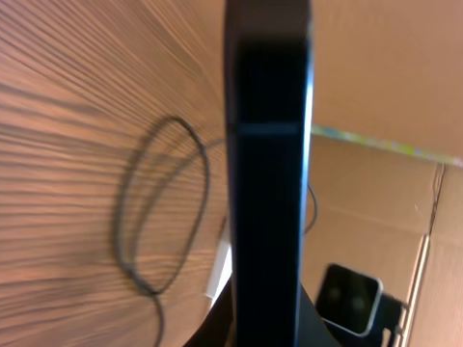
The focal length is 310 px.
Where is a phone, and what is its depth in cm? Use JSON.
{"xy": [349, 300], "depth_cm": 22.5}
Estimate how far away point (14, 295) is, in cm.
20.6
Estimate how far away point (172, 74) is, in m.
0.313
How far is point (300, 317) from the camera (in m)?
0.064
